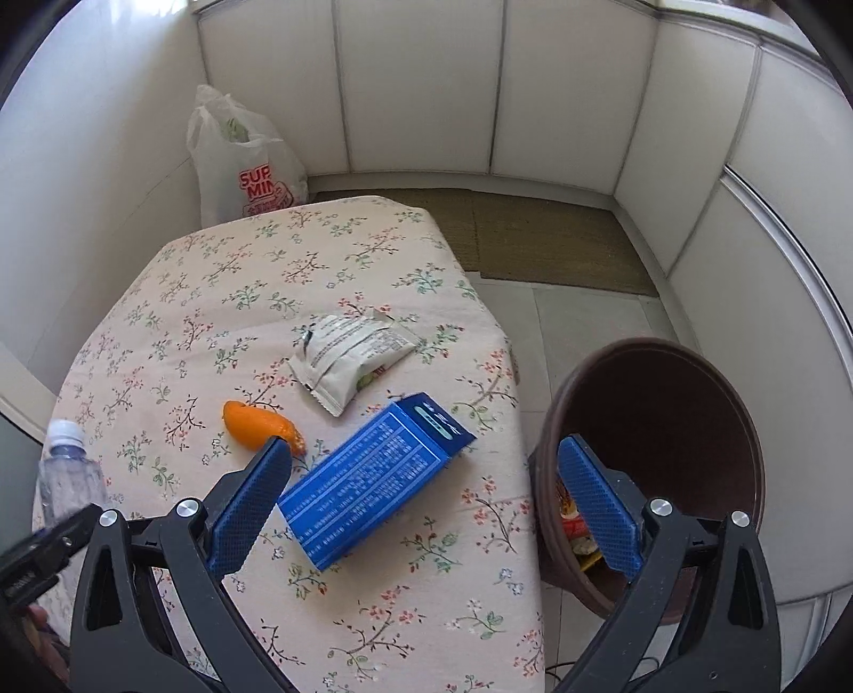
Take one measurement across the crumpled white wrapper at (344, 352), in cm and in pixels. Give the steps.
True span ≈ 9.2 cm
Endpoints: (305, 387), (383, 319)
Span in the image = sqrt((383 - 305)^2 + (387 - 319)^2) = 103 px
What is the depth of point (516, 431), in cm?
24.9
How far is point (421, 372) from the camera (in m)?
0.279
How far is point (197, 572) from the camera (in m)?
0.042
